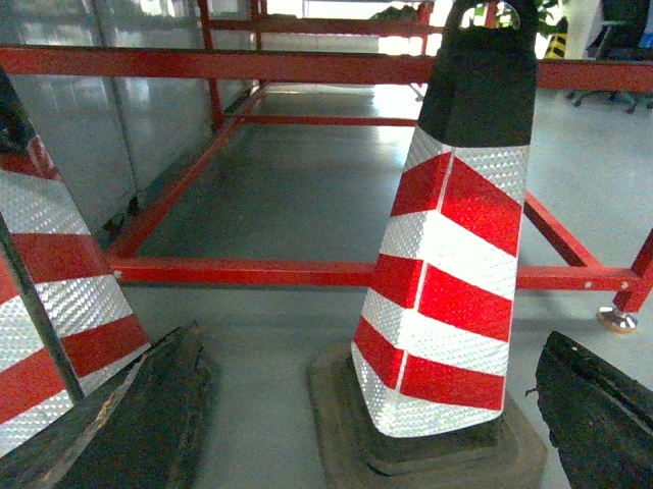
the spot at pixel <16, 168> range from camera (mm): 428
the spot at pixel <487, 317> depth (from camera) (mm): 542
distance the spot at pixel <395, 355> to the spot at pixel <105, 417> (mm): 514
